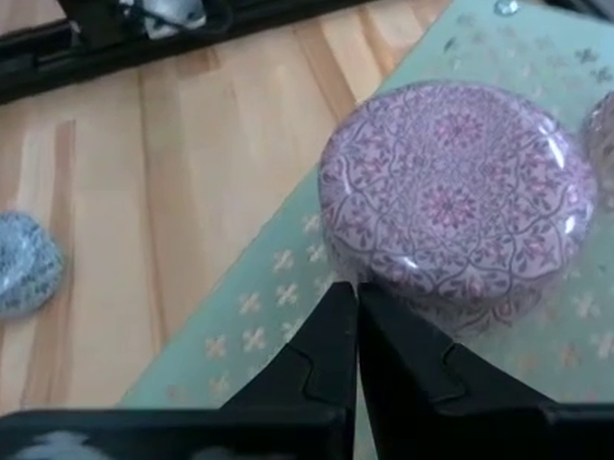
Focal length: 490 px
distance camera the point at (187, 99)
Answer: ~0.396 metres.
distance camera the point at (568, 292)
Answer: ~0.130 metres.
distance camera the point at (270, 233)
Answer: ~0.155 metres.
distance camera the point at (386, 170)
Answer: ~0.114 metres.
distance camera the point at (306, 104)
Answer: ~0.376 metres.
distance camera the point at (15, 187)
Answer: ~0.370 metres.
